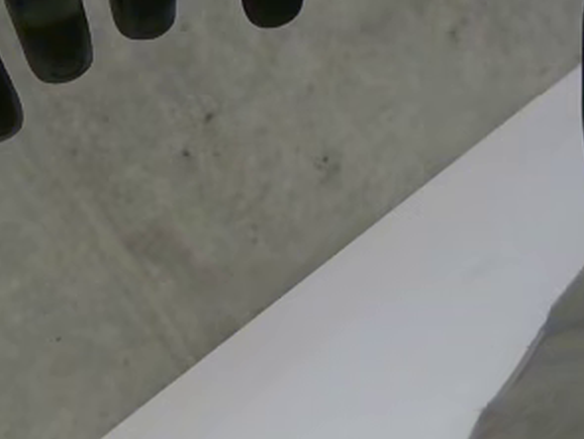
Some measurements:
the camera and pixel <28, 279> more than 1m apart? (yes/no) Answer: no
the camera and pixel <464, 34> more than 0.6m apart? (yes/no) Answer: yes
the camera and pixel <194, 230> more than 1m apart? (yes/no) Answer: no
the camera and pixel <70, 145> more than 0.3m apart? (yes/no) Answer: yes
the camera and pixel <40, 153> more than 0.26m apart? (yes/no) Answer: yes
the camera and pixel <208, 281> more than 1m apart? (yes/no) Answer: no
